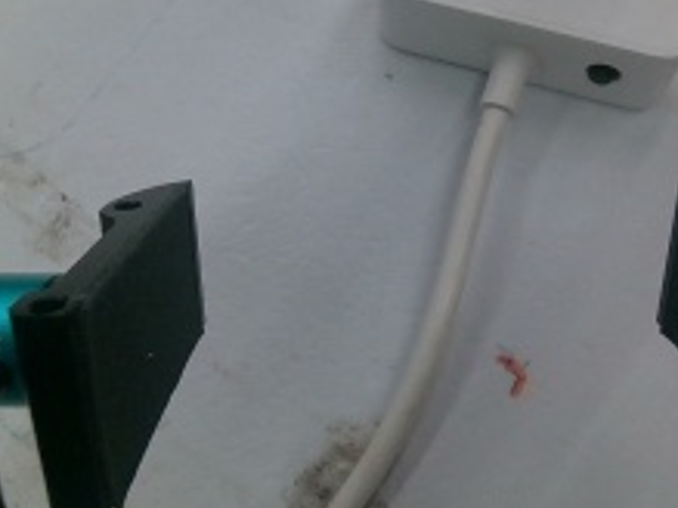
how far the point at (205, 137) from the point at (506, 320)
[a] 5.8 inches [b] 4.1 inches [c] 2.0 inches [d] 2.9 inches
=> b
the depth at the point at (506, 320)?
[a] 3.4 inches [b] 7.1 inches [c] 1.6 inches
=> b
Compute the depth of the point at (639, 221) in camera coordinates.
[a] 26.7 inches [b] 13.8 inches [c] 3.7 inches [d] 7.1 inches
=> d
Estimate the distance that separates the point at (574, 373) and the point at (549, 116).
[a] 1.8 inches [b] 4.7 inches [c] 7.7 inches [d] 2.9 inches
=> d
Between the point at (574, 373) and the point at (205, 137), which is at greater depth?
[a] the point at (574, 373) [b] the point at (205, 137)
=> b
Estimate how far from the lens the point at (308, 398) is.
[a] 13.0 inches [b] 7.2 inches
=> b
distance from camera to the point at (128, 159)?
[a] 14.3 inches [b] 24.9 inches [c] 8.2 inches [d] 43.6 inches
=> c
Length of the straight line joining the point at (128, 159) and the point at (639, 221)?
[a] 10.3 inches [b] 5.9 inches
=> b
